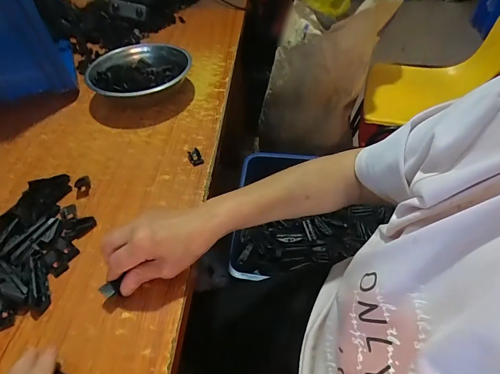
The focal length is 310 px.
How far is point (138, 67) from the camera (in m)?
0.59
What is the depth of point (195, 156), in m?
0.51
